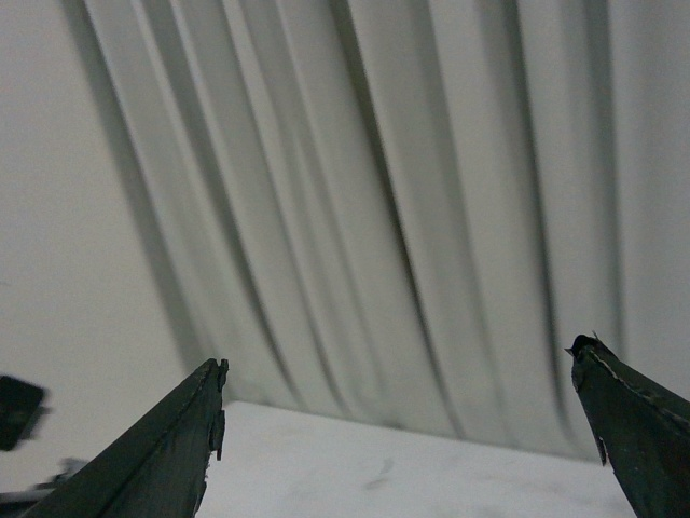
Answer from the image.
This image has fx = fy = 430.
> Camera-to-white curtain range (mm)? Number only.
547
